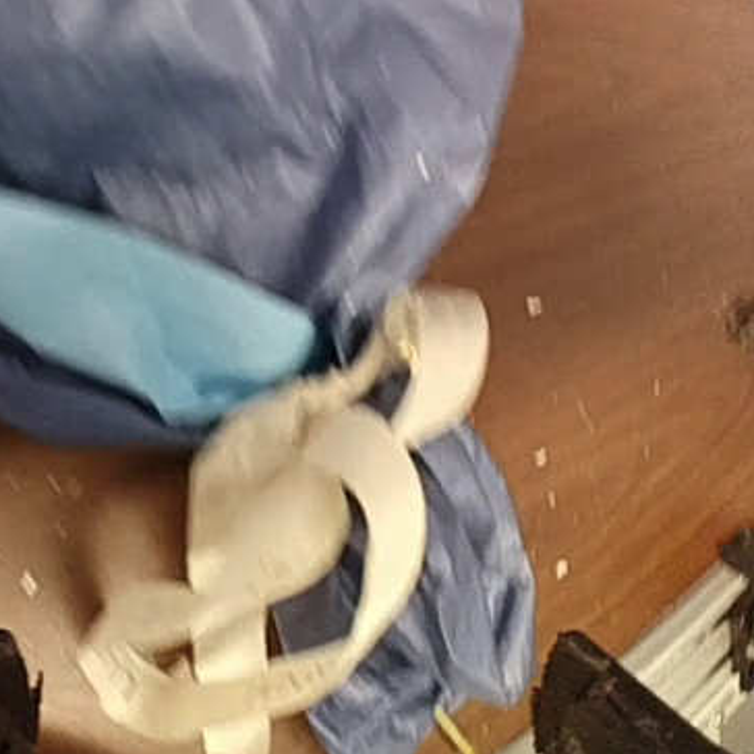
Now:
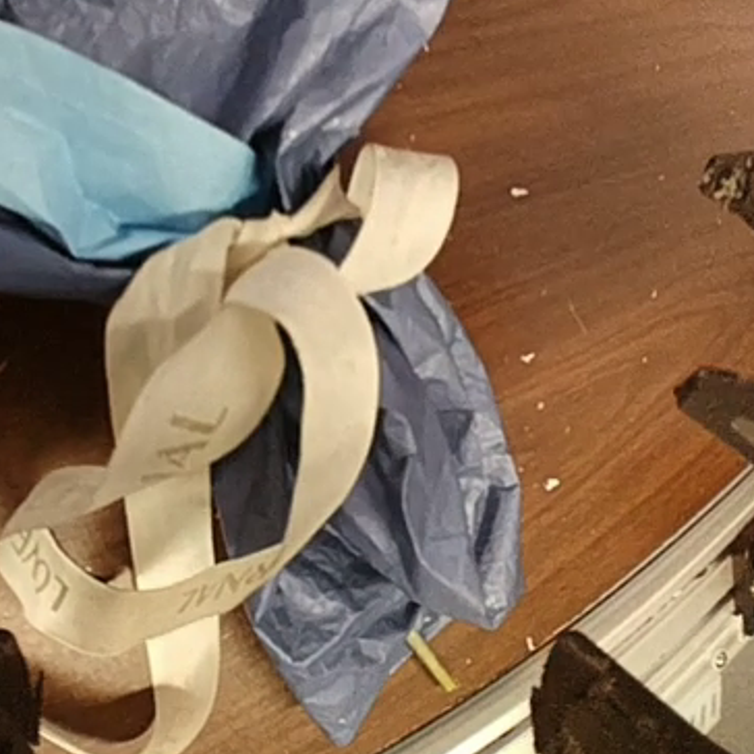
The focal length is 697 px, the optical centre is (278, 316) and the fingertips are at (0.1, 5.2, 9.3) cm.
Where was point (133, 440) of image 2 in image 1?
[222, 576]
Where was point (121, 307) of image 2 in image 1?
[204, 461]
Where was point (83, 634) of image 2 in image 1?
[150, 722]
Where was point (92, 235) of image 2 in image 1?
[177, 396]
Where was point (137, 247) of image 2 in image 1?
[217, 407]
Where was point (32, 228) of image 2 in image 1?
[127, 396]
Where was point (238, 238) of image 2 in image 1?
[310, 410]
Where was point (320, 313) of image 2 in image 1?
[379, 471]
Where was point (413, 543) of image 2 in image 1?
[445, 643]
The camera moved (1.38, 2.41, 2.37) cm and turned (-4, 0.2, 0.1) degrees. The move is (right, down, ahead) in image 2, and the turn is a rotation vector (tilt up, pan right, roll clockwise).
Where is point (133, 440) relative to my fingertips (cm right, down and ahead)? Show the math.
Match in image 1: (222, 576)
Lens distortion: small
With the camera's turn undone = (222, 576) rotated by (4, -0.2, -0.1) degrees = (221, 522)
Parallax in x = 221 - 133 = 88 px
Pixels from centre = 221 - 278 = -57 px
Depth = (focal length * move right - pixels from centre * move ahead) / parallax = (697 * 1.38 - (-57) * 2.37) / 88 = (961.86 - (-135.09)) / 88 = 1096.95 / 88 = 12.5 cm
Right of the camera = (x - centre x) * depth / focal length = (133 - 278) * 12.5 / 697 = -2.6 cm
Down from the camera = (y - centre y) * depth / focal length = (440 - 316) * 12.5 / 697 = 2.2 cm
Offset = (right, down, depth) - fingertips = (-2.6, 2.2, 12.5) - (0.1, 5.2, 9.3) = (-2.7, -3.0, 3.2) cm
Would the fingertips close on that exact spot? no
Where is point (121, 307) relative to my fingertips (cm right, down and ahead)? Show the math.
Match in image 1: (204, 461)
Lens distortion: small
With the camera's turn undone = (204, 461) rotated by (4, -0.2, -0.1) degrees = (203, 411)
Parallax in y = 411 - 307 = 104 px
Pixels from centre = 411 - 316 = 95 px
Depth = (focal length * move down - pixels from centre * move ahead) / parallax = (697 * 2.41 - 95 * 2.37) / 104 = (1679.77 - 225.15) / 104 = 1454.62 / 104 = 14.0 cm
Right of the camera = (x - centre x) * depth / focal length = (121 - 278) * 14.0 / 697 = -3.2 cm
Down from the camera = (y - centre y) * depth / focal length = (307 - 316) * 14.0 / 697 = -0.2 cm
Offset = (right, down, depth) - fingertips = (-3.2, -0.2, 14.0) - (0.1, 5.2, 9.3) = (-3.3, -5.4, 4.7) cm
Would the fingertips close on that exact spot? no
